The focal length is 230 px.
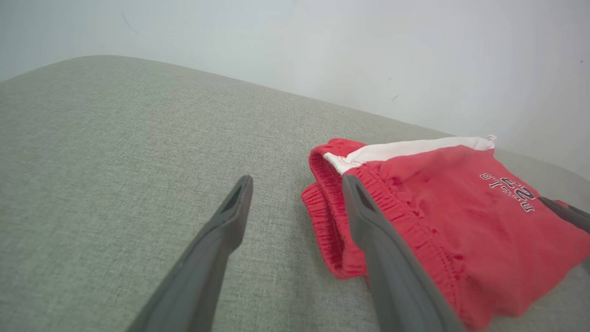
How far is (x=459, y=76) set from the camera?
486mm

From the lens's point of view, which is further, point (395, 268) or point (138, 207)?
point (138, 207)

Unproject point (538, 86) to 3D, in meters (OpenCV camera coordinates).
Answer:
(0.575, -0.213, 0.492)

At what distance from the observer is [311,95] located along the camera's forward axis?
1.703ft

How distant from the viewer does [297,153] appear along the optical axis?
21.8cm

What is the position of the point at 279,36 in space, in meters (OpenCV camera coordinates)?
(-0.033, -0.282, 0.445)

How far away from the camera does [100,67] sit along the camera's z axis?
275 millimetres

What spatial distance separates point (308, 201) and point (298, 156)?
0.07m

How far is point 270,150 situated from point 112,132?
0.450ft

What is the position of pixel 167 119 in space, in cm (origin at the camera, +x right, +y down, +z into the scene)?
(-12.5, -5.5, 21.4)

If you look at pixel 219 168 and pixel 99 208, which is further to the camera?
pixel 219 168

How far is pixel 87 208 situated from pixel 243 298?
113 mm

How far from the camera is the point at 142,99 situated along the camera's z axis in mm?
234

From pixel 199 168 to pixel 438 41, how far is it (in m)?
0.53

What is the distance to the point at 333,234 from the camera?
0.14 metres

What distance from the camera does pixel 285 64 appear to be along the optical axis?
1.565 feet

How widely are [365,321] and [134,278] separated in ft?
0.43

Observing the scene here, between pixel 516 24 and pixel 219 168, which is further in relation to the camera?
pixel 516 24

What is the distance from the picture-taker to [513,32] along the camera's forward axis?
16.85 inches

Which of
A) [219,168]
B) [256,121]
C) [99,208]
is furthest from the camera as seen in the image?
[256,121]

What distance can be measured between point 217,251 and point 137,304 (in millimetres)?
79

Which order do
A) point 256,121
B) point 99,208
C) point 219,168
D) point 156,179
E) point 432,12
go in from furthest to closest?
point 432,12
point 256,121
point 219,168
point 156,179
point 99,208

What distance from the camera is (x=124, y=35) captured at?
1.438ft
